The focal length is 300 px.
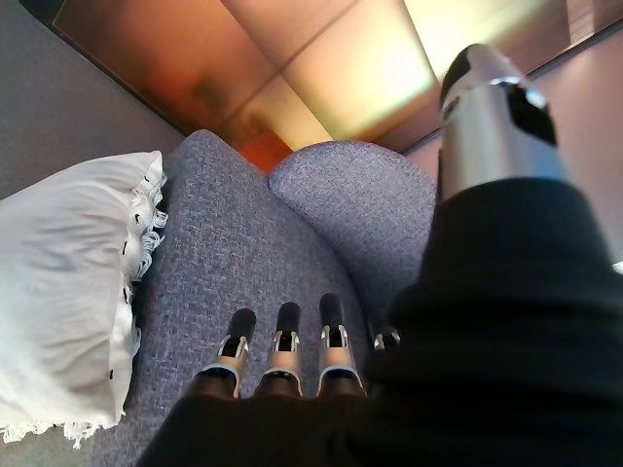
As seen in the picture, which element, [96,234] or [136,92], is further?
[136,92]

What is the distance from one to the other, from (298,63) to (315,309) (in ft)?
2.808

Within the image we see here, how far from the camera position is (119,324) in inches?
14.31

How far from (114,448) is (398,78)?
124.5cm

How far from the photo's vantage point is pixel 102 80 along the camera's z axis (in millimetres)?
969

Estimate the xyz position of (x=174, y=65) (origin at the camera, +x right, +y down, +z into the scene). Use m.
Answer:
(-0.455, -0.576, 1.011)

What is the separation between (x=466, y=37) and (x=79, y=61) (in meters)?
1.258

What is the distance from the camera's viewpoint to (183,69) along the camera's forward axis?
1.021m

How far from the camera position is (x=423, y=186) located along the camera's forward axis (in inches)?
30.83

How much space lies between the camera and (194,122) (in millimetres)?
1163

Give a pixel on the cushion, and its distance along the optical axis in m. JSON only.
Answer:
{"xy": [62, 291], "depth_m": 0.346}

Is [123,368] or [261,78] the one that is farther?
[261,78]

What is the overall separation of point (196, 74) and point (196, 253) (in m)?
0.851

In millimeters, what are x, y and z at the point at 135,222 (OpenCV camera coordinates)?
(-262, -21, 452)

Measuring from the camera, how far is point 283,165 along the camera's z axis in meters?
0.710

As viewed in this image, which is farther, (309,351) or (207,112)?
(207,112)

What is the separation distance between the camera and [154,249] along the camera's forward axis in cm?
47.2

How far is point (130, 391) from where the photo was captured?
34.8cm
